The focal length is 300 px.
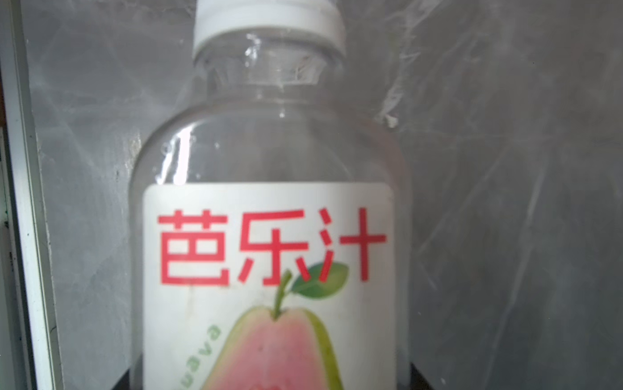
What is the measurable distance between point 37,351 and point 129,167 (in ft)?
0.376

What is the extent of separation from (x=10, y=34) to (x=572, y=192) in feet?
1.103

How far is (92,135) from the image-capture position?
149mm

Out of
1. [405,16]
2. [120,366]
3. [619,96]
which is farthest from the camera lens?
[619,96]

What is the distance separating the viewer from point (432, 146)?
0.589 feet

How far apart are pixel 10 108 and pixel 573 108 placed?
0.329 metres

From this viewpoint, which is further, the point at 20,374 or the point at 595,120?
the point at 595,120

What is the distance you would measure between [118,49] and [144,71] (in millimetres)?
19

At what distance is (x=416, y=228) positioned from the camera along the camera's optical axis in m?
0.178

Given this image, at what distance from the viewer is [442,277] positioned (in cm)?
18.0

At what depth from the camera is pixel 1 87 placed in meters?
0.152

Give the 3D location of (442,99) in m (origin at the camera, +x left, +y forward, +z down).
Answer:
(-0.074, 0.181, -0.052)

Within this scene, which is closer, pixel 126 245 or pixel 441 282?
pixel 126 245

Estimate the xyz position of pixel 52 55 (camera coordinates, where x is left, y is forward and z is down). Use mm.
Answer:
(143, 146, -72)

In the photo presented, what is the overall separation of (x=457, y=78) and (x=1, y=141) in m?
0.269

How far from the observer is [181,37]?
0.156 m

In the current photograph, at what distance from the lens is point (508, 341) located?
185 mm

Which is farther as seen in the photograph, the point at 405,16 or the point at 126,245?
the point at 405,16

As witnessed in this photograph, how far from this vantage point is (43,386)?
157 millimetres

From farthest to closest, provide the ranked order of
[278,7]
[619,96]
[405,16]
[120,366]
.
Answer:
1. [619,96]
2. [405,16]
3. [120,366]
4. [278,7]

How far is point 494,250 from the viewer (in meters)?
0.185

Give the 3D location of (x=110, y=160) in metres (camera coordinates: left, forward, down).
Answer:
(0.110, 0.151, -0.018)

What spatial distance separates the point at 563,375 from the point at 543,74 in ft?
0.522
